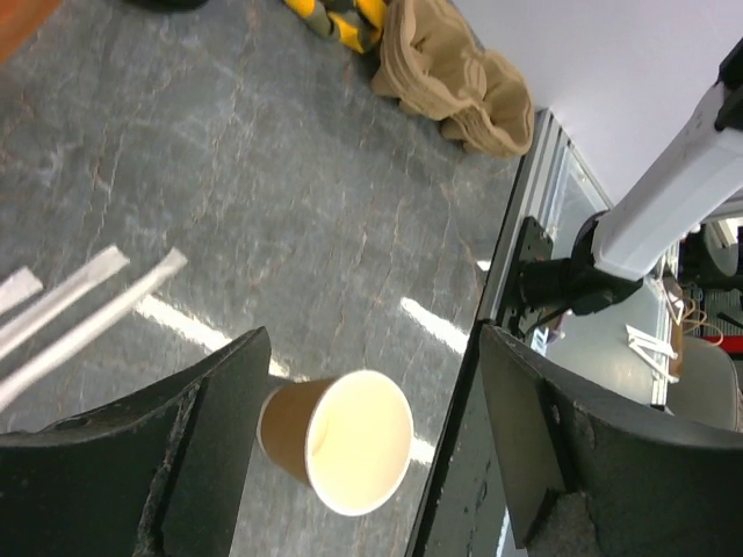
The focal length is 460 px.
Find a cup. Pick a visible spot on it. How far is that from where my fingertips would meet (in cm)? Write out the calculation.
Where the fingertips would meet: at (373, 337), depth: about 14.9 cm
Cup: at (339, 432), depth: about 36.1 cm
Forward = object depth - fingertip depth = 36.1 - 14.9 = 21.2 cm
Right of the fingertips: about -2.9 cm
Down from the fingertips: about 10.2 cm
Distance = sqrt(forward^2 + right^2 + down^2) = sqrt(21.2^2 + (-2.9)^2 + 10.2^2) = 23.7 cm
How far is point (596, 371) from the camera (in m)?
0.718
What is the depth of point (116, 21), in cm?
30.7
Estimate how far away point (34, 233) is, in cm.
26.4
